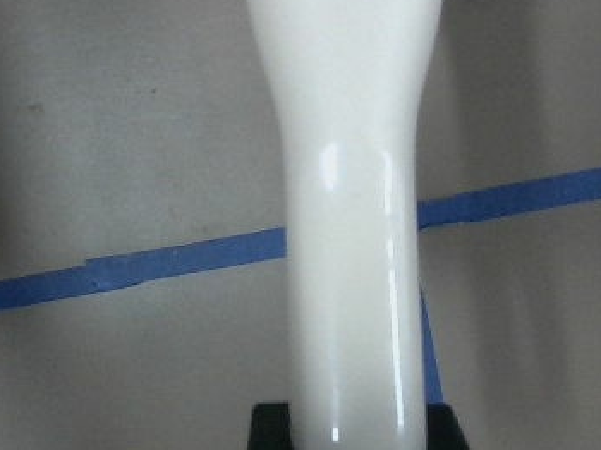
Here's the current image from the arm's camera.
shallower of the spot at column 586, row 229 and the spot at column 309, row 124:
The spot at column 309, row 124.
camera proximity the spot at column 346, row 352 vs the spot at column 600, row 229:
The spot at column 346, row 352.
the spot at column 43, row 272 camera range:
26.6 centimetres.
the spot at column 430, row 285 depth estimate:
26.0 centimetres.
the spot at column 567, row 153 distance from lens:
24.9 centimetres.
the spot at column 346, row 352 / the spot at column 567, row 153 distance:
14.3 centimetres.
